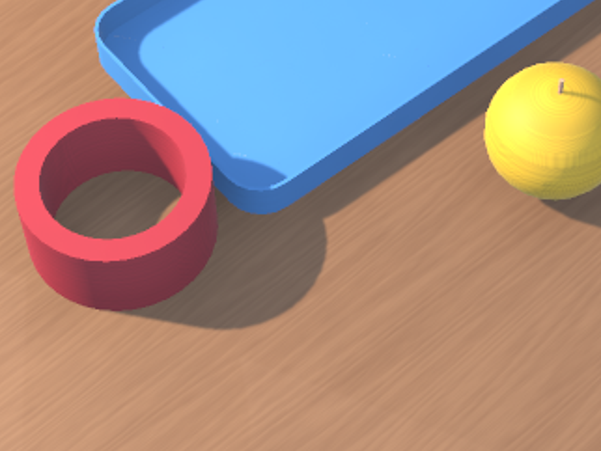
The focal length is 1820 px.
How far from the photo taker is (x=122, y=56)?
1029mm

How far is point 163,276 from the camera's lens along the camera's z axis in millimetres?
925

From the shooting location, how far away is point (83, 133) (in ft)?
3.125

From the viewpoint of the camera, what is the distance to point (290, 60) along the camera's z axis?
3.361 ft

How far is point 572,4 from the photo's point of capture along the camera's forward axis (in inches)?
40.61

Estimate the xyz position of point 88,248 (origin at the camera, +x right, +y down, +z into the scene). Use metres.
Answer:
(-0.105, 0.012, 0.905)

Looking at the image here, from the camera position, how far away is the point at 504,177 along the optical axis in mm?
952

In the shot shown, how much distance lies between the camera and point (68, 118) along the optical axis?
95.0 centimetres

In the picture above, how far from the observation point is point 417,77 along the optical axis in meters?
1.015

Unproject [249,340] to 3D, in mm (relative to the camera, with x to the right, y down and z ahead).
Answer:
(-26, 58, 929)

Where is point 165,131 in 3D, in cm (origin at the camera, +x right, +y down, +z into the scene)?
(-7.0, -4.9, 94.4)

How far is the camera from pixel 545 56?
1025mm
